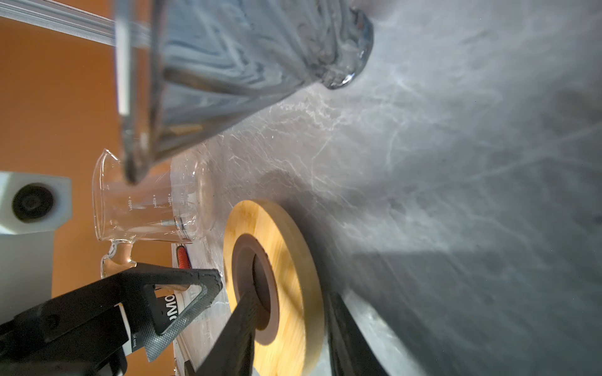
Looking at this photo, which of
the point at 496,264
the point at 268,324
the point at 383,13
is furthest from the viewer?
the point at 268,324

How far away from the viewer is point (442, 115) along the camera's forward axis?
0.234 ft

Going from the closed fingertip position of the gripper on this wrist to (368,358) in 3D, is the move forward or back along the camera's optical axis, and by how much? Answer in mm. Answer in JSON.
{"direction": "back", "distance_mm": 34}

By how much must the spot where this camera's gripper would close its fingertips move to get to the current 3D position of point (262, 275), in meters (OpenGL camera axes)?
(-0.018, -0.004, -0.035)

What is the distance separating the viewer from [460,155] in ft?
0.223

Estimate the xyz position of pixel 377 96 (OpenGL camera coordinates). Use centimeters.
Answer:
(3.5, 3.4, -8.9)

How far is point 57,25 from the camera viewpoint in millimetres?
506

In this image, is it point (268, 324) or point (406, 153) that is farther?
point (268, 324)

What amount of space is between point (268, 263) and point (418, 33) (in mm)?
113

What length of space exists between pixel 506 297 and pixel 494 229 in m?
0.018

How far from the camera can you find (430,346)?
0.253 ft

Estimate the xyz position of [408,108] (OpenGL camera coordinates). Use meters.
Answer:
(0.043, 0.026, -0.080)

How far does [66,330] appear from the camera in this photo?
0.410 feet

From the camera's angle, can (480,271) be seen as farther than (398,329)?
No

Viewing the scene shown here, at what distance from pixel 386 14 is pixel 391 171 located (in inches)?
2.33

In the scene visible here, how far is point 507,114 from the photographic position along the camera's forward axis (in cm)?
5.9

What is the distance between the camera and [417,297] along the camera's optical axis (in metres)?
0.080

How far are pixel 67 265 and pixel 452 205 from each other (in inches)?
29.33

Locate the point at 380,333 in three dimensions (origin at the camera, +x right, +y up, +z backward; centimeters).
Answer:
(3.8, -6.3, -9.3)

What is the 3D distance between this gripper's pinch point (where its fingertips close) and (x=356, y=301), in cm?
3.2

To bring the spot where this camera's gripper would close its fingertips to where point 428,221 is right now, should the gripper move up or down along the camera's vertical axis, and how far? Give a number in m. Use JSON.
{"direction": "up", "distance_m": 0.037}

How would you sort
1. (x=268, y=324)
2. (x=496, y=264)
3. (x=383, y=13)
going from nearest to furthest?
(x=496, y=264) → (x=383, y=13) → (x=268, y=324)

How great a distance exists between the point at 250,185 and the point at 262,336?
10.4 centimetres

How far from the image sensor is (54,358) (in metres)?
0.121

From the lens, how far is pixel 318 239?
0.121 metres
